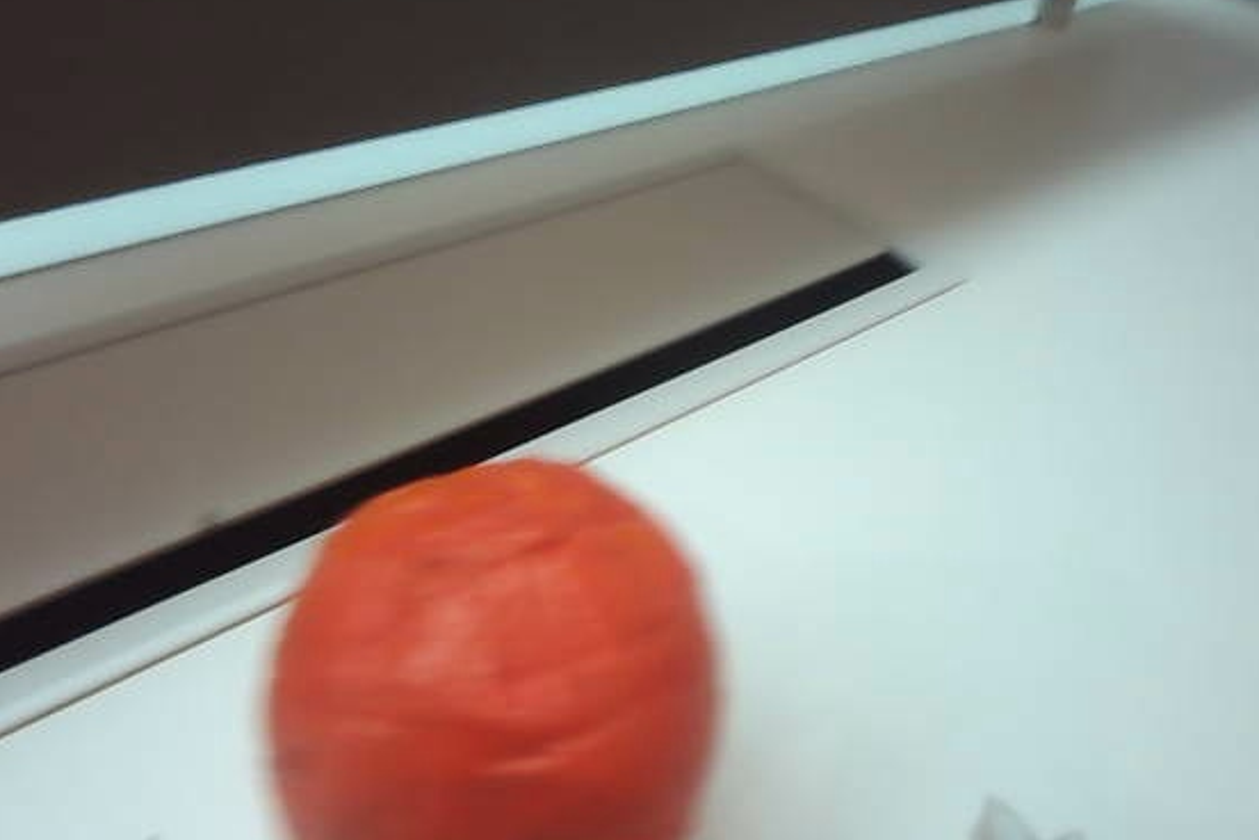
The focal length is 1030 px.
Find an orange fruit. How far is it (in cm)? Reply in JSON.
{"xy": [493, 708], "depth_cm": 13.4}
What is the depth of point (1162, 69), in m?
0.57
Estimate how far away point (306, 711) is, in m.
0.13
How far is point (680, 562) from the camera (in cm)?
16.0
